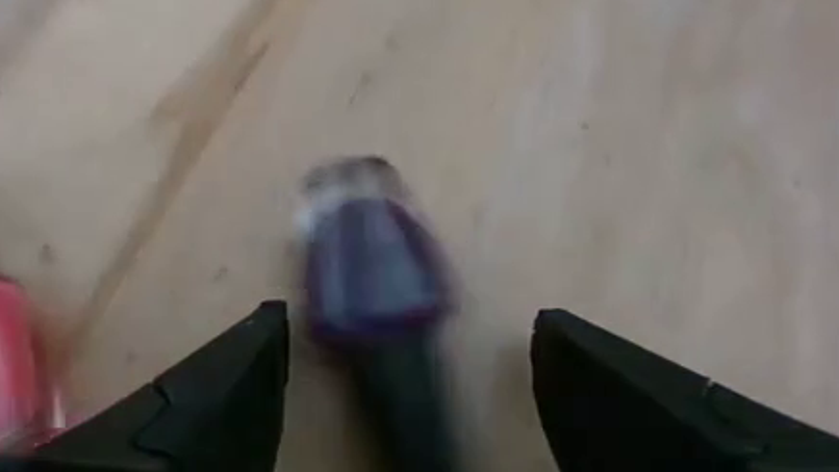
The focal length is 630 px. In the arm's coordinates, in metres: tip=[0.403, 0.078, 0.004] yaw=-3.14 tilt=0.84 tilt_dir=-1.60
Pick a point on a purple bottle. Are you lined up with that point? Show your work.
Purple bottle: at (374, 280)
Going straight down, the gripper lands at: (405, 331)
Offset right in the image ≈ -0.007 m
Offset up in the image ≈ 0.003 m
Image right, in the arm's axes = (cos(yaw), sin(yaw)) = (cos(-3.14), sin(-3.14)) = (-1.000, -0.002)
Image up, in the arm's axes = (-sin(yaw), cos(yaw)) = (0.002, -1.000)
Move = offset right × image right + offset up × image up = -0.007 × (-1.000, -0.002) + 0.003 × (0.002, -1.000) = (0.007, -0.003) m
Goal = tip + move = (0.403, 0.078) + (0.007, -0.003) = (0.410, 0.075) m
Length of the move = √(0.007² + (-0.003)²) = 0.008 m
Lined up (within 0.02 m)? 0.008 < 0.02, so yes
